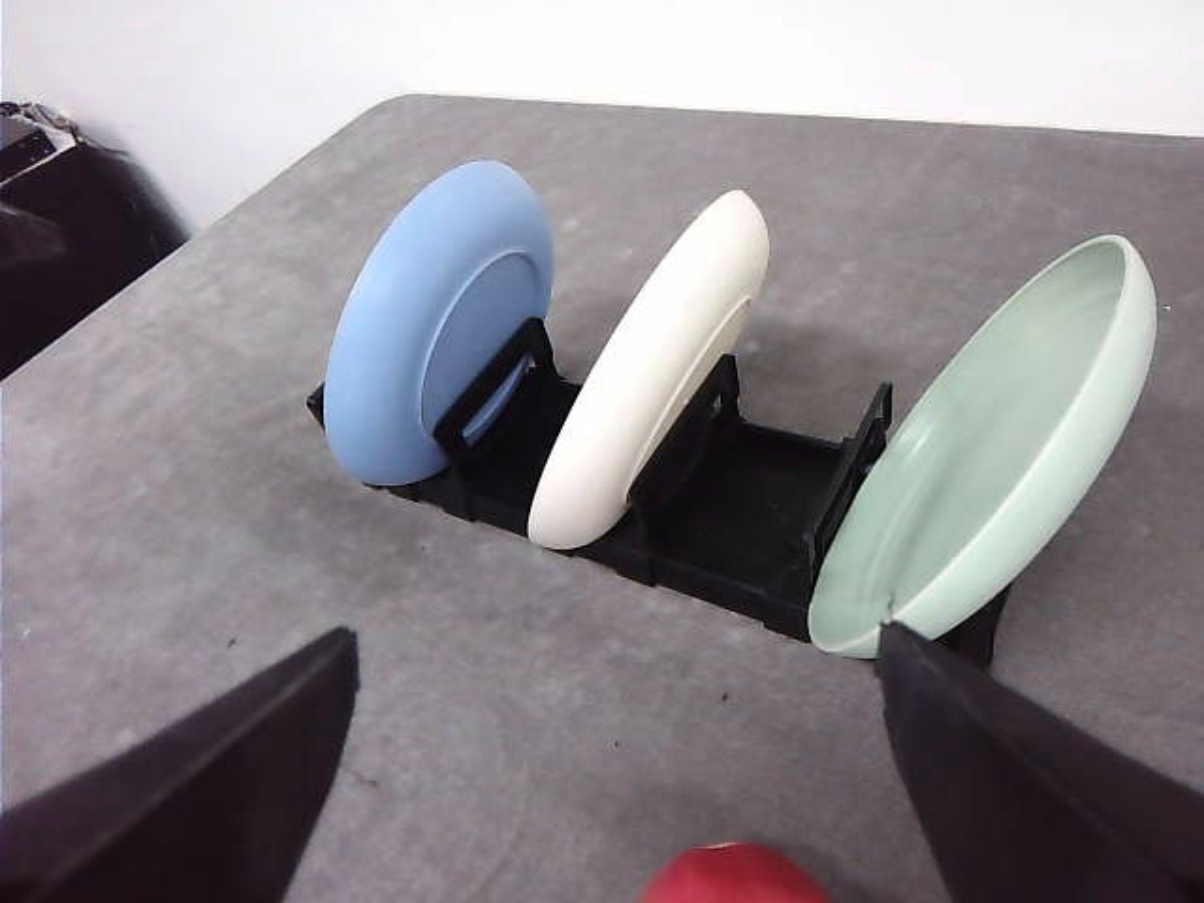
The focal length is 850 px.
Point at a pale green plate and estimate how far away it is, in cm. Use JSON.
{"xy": [992, 459], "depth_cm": 38.4}
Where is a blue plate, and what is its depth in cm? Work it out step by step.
Pixel: (458, 271)
Edges: (341, 463), (523, 182)
Span in pixels = sqrt((523 - 341)^2 + (463 - 182)^2) = 335 px
Actual span ≈ 18.3 cm
Depth = focal length * actual span / span in pixels = 850 * 18.3 / 335 = 46.4 cm
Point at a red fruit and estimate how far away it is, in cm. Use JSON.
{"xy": [725, 873], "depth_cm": 29.4}
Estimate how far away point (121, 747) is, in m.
0.474
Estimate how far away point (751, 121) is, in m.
0.775
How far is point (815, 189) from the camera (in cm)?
67.7
